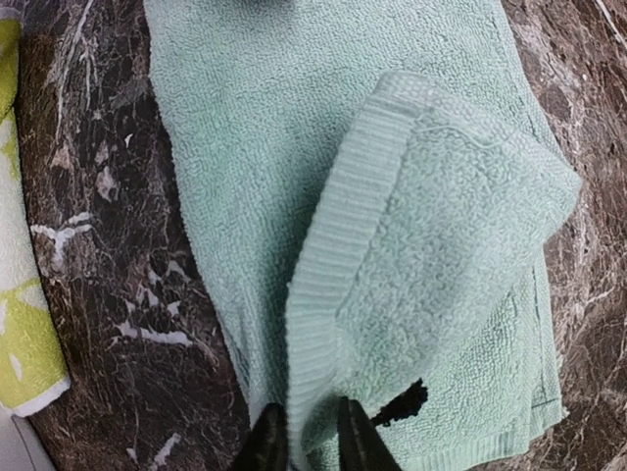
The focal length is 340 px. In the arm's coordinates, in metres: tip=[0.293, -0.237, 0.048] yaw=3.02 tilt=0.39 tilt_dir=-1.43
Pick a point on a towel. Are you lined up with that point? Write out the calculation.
Towel: at (262, 83)
Where the gripper would land: (321, 369)
Error right in the picture ≈ -0.017 m
Error up in the picture ≈ 0.105 m
Picture right, in the arm's axes = (cos(yaw), sin(yaw)) = (cos(3.02), sin(3.02)) = (-0.993, 0.121)
Picture up, in the arm's axes = (-sin(yaw), cos(yaw)) = (-0.121, -0.993)
Move = error right × picture right + error up × picture up = -0.017 × (-0.993, 0.121) + 0.105 × (-0.121, -0.993) = (0.004, -0.106) m
Goal = tip + move = (0.293, -0.237) + (0.004, -0.106) = (0.297, -0.343) m
Length of the move = √(0.004² + (-0.106)²) = 0.106 m
Lined up (within 0.02 m)? 0.106 ≥ 0.02, so no
